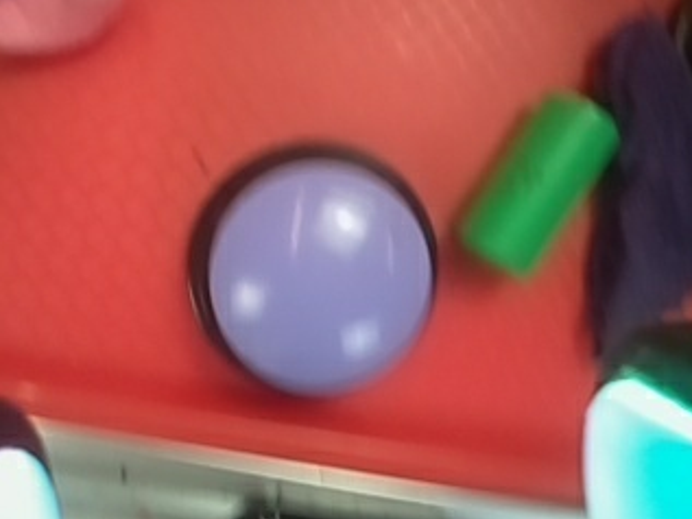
Give me the depth of the spot at pixel [549, 330]. Report lengths in cm. A rough figure will do. -> around 27 cm
What is the distance between the camera and the spot at pixel [221, 310] in cm? A rough figure will do. -> around 22 cm
How far from the camera would you say the spot at pixel [367, 321] is in cm? A rough figure will do. -> around 23 cm
How much distance separates the camera from the spot at pixel [302, 212] in cm? A rough figure will do. -> around 22 cm
